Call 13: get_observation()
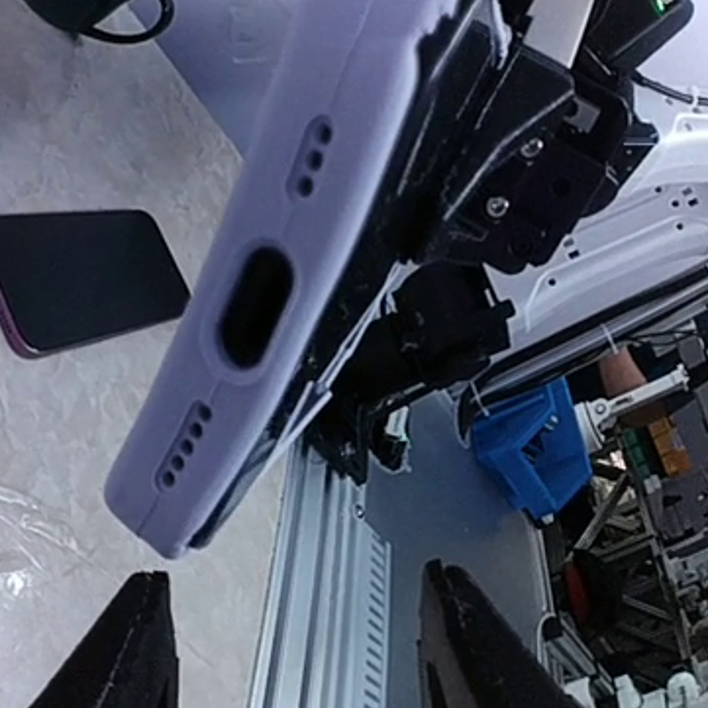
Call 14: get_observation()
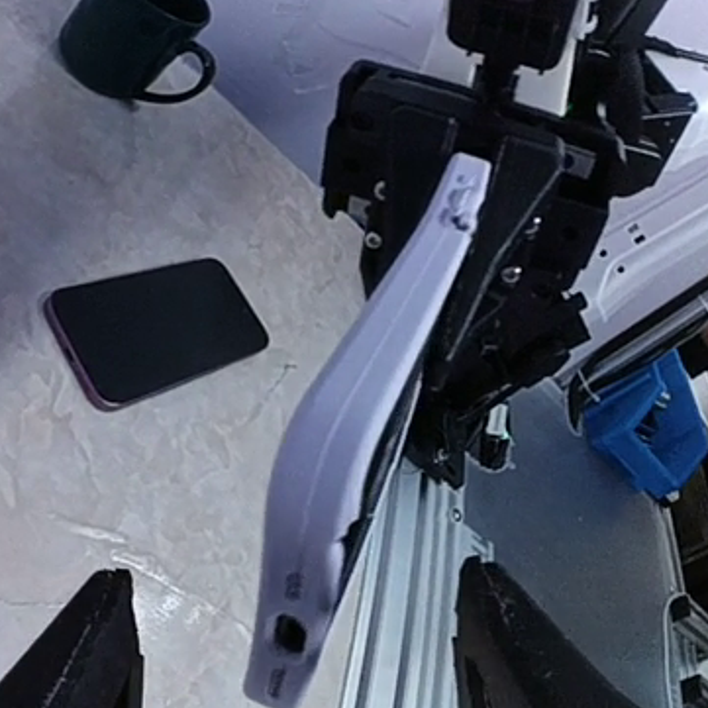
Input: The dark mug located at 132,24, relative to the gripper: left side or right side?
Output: left
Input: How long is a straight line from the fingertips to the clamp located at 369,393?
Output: 34 millimeters
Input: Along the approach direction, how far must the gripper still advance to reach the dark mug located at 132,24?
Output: 417 millimeters
